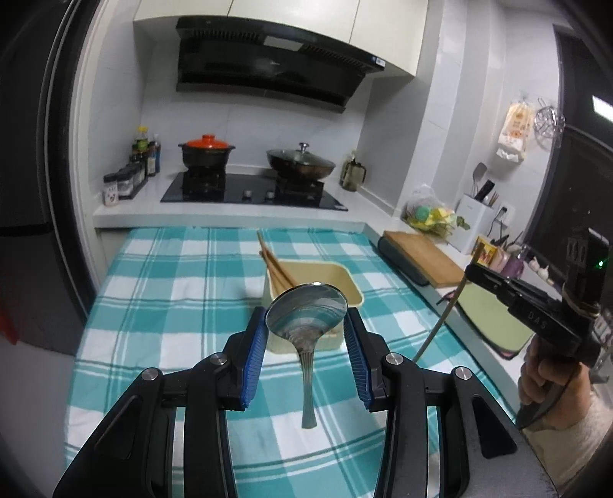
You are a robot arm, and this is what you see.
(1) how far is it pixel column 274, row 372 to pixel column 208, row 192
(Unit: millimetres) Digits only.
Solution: 719
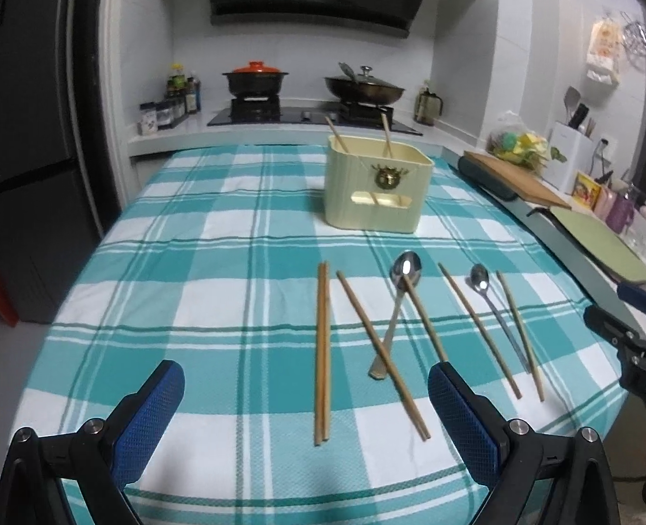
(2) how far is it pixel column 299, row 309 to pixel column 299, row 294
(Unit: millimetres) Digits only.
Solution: 25
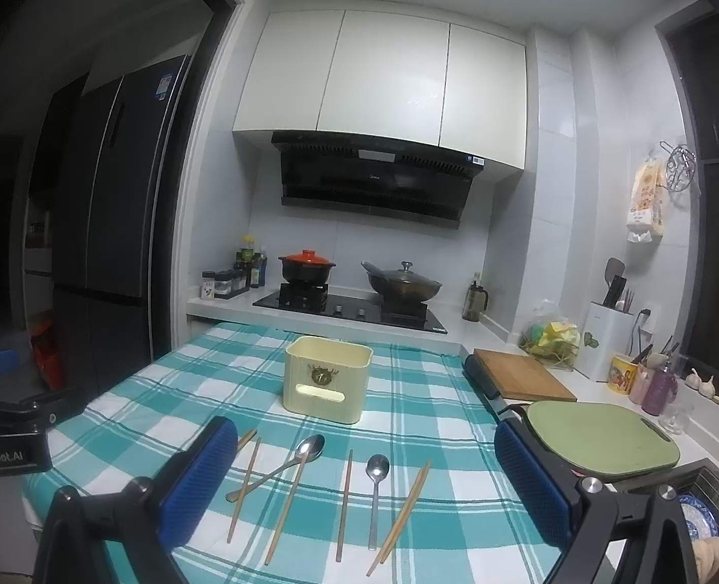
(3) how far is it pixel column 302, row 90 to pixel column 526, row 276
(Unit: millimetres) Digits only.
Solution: 1173
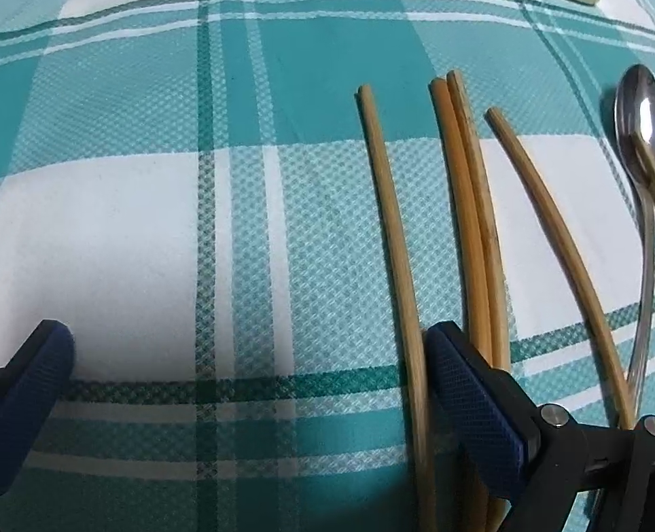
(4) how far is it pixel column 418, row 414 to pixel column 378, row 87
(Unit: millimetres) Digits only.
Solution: 114
